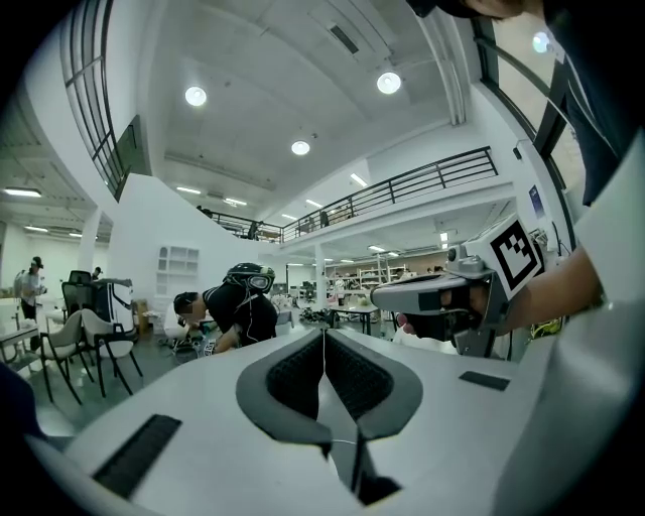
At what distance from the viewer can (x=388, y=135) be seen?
4.62m

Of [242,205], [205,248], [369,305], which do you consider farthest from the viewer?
[242,205]

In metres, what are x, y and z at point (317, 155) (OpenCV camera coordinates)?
(-0.270, -4.764, 6.539)

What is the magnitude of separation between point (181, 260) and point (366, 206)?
6.27 metres

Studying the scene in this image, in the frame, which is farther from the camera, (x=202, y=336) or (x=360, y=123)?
(x=360, y=123)

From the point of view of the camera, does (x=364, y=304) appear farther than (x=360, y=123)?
No

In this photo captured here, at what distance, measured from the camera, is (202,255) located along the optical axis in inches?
152.95

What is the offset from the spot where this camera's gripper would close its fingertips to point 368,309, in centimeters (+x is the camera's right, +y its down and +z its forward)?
(66.6, 77.3, 206.5)

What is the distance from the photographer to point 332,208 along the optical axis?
7.07m

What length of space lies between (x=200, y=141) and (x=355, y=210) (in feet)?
24.02

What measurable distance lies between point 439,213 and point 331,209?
462.3 cm

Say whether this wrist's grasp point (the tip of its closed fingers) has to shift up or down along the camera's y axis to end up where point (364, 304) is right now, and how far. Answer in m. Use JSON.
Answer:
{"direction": "down", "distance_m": 0.799}

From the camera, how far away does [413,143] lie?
4214 mm

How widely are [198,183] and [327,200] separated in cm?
813.0

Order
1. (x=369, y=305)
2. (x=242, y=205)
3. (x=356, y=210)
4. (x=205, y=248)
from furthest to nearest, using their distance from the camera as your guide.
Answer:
(x=242, y=205) → (x=356, y=210) → (x=205, y=248) → (x=369, y=305)

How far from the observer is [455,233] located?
4940mm

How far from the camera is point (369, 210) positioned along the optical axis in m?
5.42

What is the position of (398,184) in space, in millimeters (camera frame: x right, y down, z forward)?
(2504, -2352, 4541)

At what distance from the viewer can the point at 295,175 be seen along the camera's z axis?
25.847ft

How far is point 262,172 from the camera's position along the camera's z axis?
24.459 feet

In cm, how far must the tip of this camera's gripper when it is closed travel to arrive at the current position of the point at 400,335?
198.2

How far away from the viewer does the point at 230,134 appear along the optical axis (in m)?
4.72

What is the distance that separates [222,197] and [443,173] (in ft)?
37.99

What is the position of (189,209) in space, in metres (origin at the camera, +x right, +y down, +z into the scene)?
(-4.130, -1.427, 3.724)

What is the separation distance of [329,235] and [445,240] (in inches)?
206.68

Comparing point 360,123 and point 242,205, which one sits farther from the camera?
point 242,205

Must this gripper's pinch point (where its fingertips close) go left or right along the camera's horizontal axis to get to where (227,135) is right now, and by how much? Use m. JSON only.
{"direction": "left", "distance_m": 3.985}
